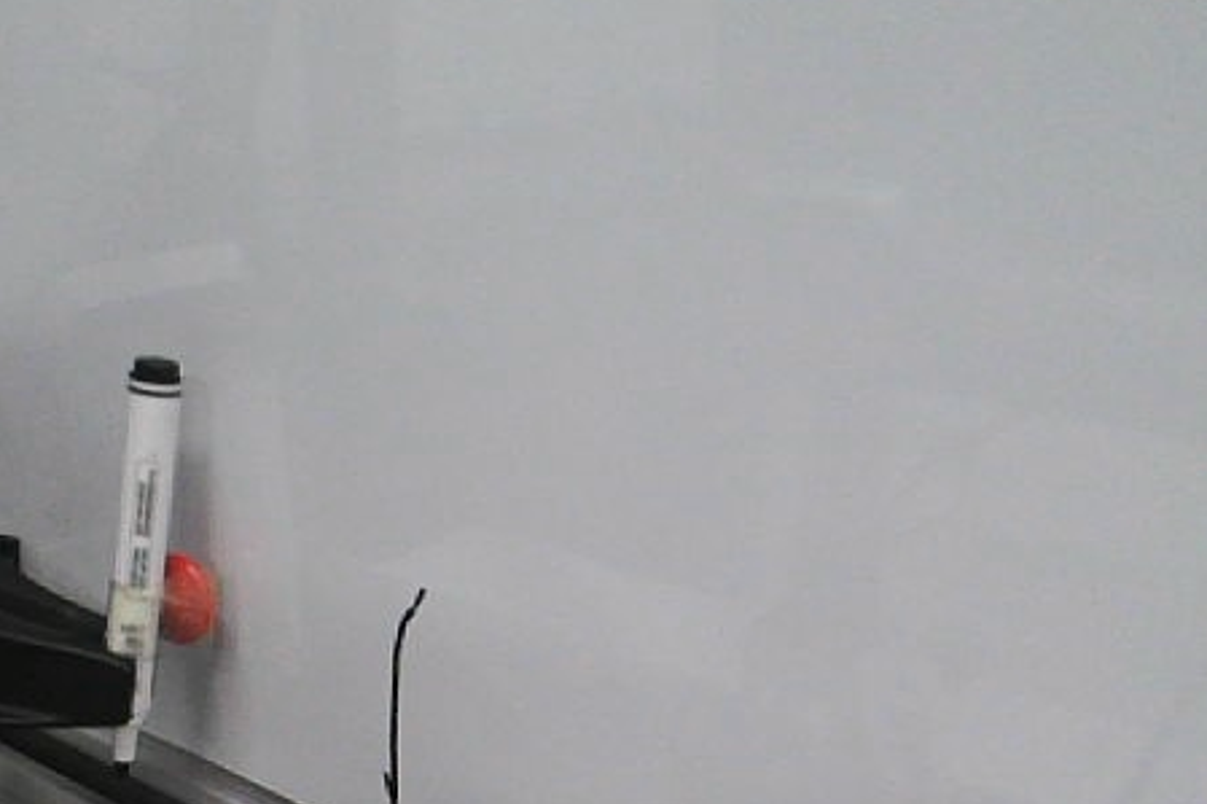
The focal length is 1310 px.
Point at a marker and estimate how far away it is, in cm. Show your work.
Pixel: (151, 436)
Edges: (122, 770), (157, 357)
Size in the image = √((157 − 122)² + (770 − 357)²) = 414 px
True size ≈ 12.7 cm
Depth = focal length × true size / size in the image = 1310 × 12.7 / 414 = 40.2 cm
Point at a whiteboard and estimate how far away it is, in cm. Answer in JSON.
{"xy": [807, 350], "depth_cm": 26.9}
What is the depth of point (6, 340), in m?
0.444
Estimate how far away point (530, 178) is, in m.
0.297
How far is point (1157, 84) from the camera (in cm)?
21.7
